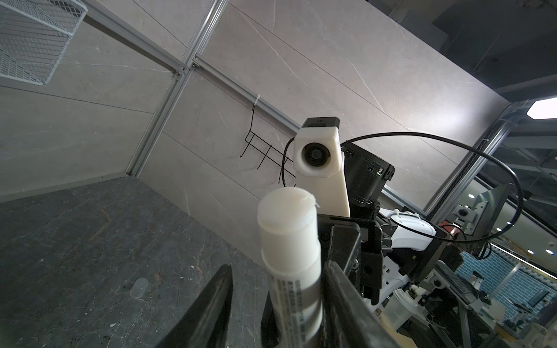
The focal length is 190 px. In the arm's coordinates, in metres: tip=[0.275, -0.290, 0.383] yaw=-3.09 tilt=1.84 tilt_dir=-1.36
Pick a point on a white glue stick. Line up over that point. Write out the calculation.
White glue stick: pixel (287, 213)
Where the gripper would land: below the image
Gap right in the image ≈ -0.015 m
Gap up in the image ≈ -0.019 m (as if seen from straight overhead; perspective puts the point's pixel above the landing spot)
Image right, in the arm's axes = (cos(yaw), sin(yaw)) = (cos(-3.09), sin(-3.09)) = (-0.999, -0.052)
Image up, in the arm's axes = (-sin(yaw), cos(yaw)) = (0.052, -0.999)
Move = gap right × image right + gap up × image up = -0.015 × (-0.999, -0.052) + (-0.019) × (0.052, -0.999) = (0.014, 0.020) m
Target = tip + move = (0.275, -0.290) + (0.014, 0.020) = (0.289, -0.270) m
Length of the move = √(0.014² + 0.020²) = 0.024 m
Lined up already (within 0.02 m)? 0.024 ≥ 0.02, so no
